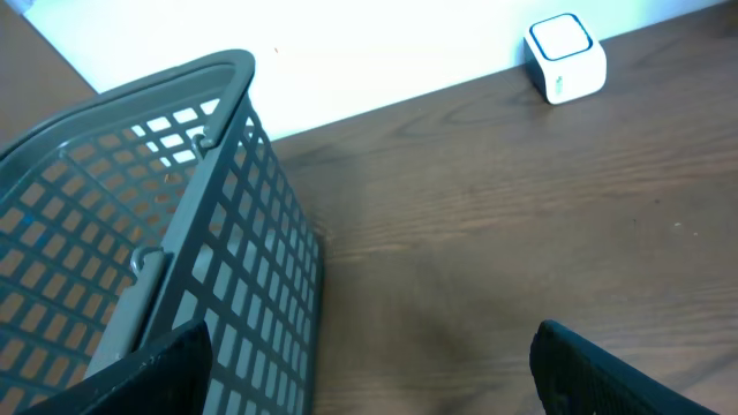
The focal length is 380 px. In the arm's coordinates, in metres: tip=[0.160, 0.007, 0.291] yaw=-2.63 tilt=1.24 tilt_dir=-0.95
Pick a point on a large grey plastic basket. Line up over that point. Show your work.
Large grey plastic basket: at (150, 160)
Spot straight below the gripper: below the image
Gap right in the image ≈ -0.307 m
Gap up in the image ≈ 0.301 m
Image right, in the arm's axes = (cos(yaw), sin(yaw)) = (cos(-2.63), sin(-2.63)) = (-0.872, -0.490)
Image up, in the arm's axes = (-sin(yaw), cos(yaw)) = (0.490, -0.872)
Move = gap right · image right + gap up · image up = -0.307 · (-0.872, -0.490) + 0.301 · (0.490, -0.872) = (0.415, -0.112) m
Goal = tip + move = (0.160, 0.007) + (0.415, -0.112) = (0.575, -0.105) m
Distance to move = √(0.415² + (-0.112)²) = 0.430 m
Lined up before the move (within 0.02 m)? 0.430 ≥ 0.02, so no
